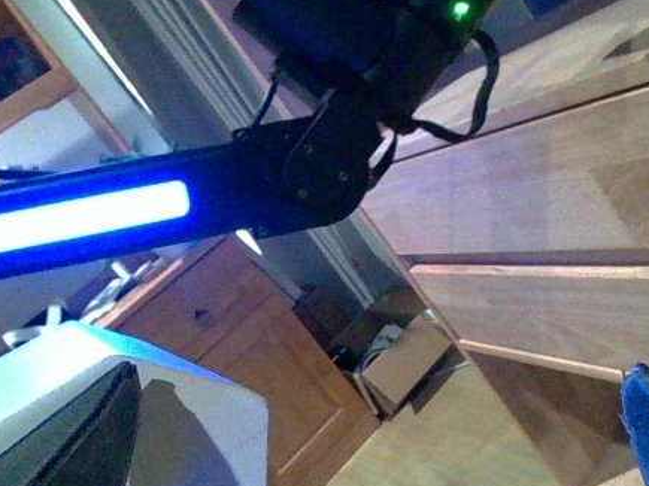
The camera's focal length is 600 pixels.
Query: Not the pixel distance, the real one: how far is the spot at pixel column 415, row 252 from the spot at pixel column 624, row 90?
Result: Roughly 43.1 centimetres.
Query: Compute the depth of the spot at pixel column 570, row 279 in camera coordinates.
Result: Roughly 57.7 centimetres.
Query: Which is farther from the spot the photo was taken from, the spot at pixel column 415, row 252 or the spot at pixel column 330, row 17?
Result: That would be the spot at pixel column 415, row 252.
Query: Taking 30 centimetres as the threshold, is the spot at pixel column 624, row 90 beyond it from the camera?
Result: yes
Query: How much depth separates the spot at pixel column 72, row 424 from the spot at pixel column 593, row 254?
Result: Depth difference is 45.7 centimetres.
